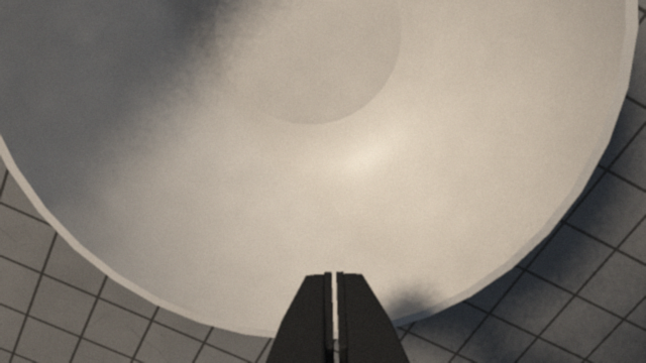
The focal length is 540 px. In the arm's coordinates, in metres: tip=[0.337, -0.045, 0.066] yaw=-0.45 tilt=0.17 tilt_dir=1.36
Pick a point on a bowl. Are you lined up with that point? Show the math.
Bowl: at (308, 140)
Going straight down, the gripper lands at: (339, 156)
Offset right in the picture ≈ -0.013 m
Offset up in the picture ≈ 0.007 m
Picture right, in the arm's axes = (cos(yaw), sin(yaw)) = (cos(-0.45), sin(-0.45)) = (0.900, -0.435)
Picture up, in the arm's axes = (-sin(yaw), cos(yaw)) = (0.435, 0.900)
Move = offset right × picture right + offset up × picture up = -0.013 × (0.900, -0.435) + 0.007 × (0.435, 0.900) = (-0.009, 0.012) m
Goal = tip + move = (0.337, -0.045) + (-0.009, 0.012) = (0.328, -0.033) m
Length of the move = √((-0.009)² + 0.012²) = 0.015 m
Lined up (within 0.02 m)? 0.015 < 0.02, so yes
